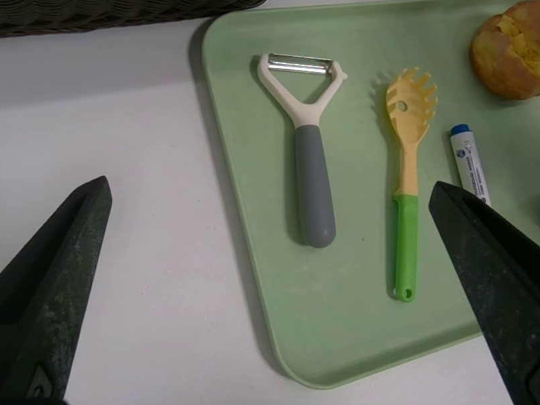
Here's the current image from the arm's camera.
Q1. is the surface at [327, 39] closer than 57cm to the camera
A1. yes

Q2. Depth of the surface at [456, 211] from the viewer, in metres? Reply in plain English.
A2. Along the camera's viewing axis, the surface at [456, 211] is 0.115m out.

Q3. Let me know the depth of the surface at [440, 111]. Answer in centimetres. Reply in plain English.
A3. From the viewpoint of this photo, the surface at [440, 111] is 36.5cm away.

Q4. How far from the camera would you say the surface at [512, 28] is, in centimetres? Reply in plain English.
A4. From the viewpoint of this photo, the surface at [512, 28] is 35.8cm away.

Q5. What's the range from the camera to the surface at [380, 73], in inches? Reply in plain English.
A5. The surface at [380, 73] has a depth from the camera of 14.0in.

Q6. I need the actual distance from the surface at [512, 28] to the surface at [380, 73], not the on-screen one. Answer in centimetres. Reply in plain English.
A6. In the real scene, the surface at [512, 28] and the surface at [380, 73] are separated by 11.0cm, point to point.

